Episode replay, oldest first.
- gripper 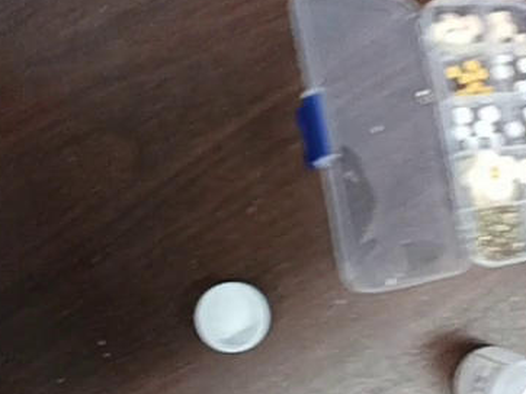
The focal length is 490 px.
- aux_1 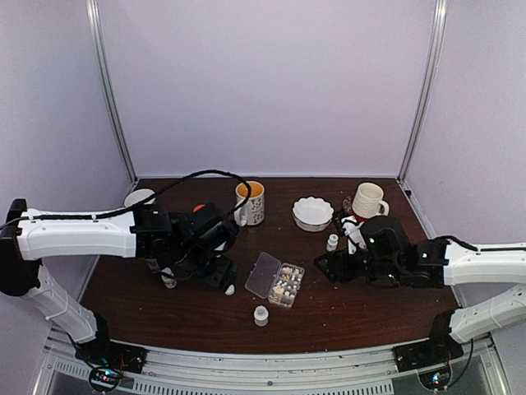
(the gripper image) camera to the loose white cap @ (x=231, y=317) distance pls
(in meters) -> ~0.200 meters.
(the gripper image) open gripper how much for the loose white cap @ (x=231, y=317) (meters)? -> ~0.032 meters.
